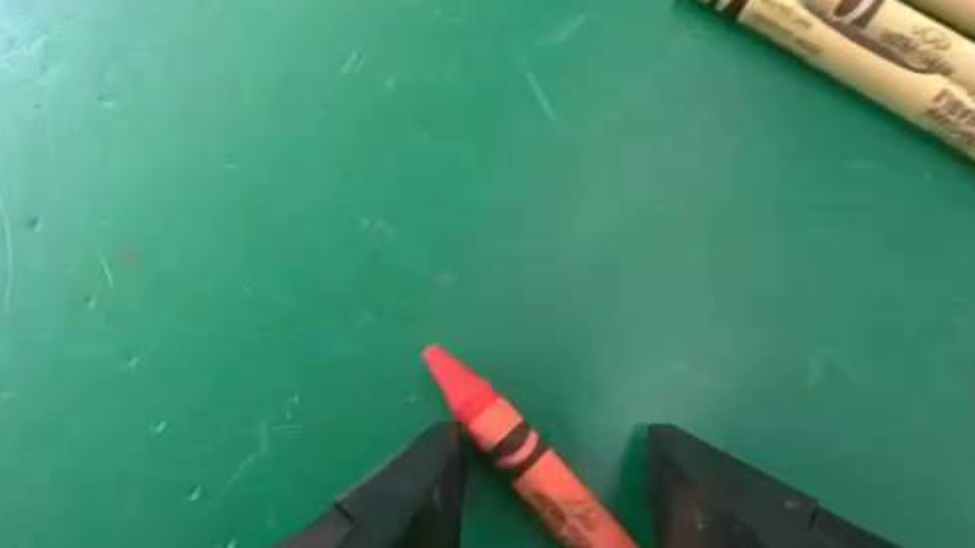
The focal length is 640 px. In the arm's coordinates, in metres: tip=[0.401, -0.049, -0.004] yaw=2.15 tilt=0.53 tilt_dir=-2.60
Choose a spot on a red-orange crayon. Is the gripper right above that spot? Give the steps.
Red-orange crayon: pixel (540, 497)
Where the gripper would land: (557, 452)
Gap right in the image: about -0.003 m
Gap up in the image: about -0.008 m
Image right, in the arm's axes = (cos(yaw), sin(yaw)) = (cos(2.15), sin(2.15)) = (-0.547, 0.837)
Image up, in the arm's axes = (-sin(yaw), cos(yaw)) = (-0.837, -0.547)
Move = gap right * image right + gap up * image up = -0.003 * (-0.547, 0.837) + (-0.008) * (-0.837, -0.547) = (0.008, 0.002) m
Target = tip + move = (0.401, -0.049) + (0.008, 0.002) = (0.409, -0.047) m
Length of the move = sqrt(0.008^2 + 0.002^2) = 0.008 m
Lined up (within 0.02 m)? 0.008 < 0.02, so yes
